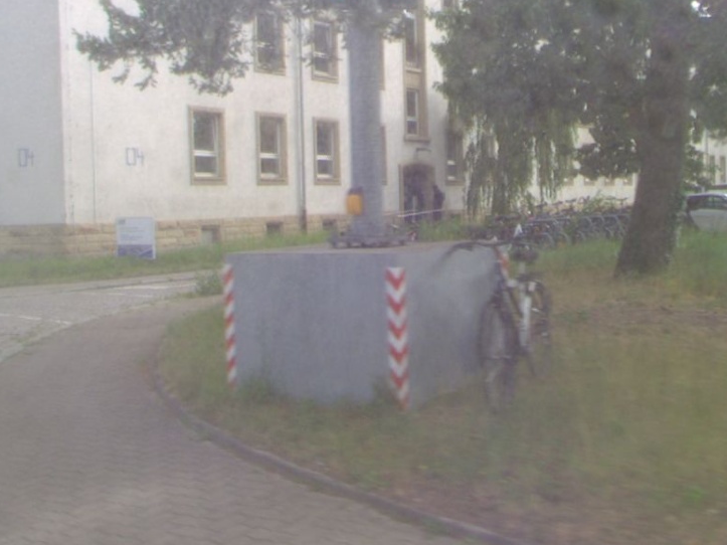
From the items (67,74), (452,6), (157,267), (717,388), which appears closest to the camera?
(717,388)

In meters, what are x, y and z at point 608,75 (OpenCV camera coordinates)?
(6.78, -5.21, 26.89)

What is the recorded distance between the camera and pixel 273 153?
110 feet

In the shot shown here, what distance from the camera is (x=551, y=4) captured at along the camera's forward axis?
26356mm

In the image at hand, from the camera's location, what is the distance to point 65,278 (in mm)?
21320

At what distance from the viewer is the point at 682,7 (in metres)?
13.1

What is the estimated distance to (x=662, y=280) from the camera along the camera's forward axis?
41.8 feet

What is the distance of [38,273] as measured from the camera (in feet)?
70.9

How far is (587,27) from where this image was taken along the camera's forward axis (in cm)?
2354

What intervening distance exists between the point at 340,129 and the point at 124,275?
14358mm

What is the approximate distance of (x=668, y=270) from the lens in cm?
1273

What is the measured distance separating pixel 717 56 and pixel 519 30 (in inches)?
621

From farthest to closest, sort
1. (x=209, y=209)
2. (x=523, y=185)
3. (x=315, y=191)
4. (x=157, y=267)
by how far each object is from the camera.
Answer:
(x=523, y=185) > (x=315, y=191) > (x=209, y=209) > (x=157, y=267)

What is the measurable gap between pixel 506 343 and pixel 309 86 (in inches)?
1089

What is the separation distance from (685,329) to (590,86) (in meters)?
21.9

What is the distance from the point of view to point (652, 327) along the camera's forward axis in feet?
29.1

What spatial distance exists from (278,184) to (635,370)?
26773 millimetres

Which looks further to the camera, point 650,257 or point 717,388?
point 650,257

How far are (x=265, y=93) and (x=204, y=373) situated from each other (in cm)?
2504

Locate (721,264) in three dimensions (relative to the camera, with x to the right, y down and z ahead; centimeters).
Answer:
(450, -10, 1236)

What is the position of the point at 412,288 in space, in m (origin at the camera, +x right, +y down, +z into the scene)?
(0.29, 0.09, 5.93)

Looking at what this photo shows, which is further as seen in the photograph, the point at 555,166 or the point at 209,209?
the point at 555,166
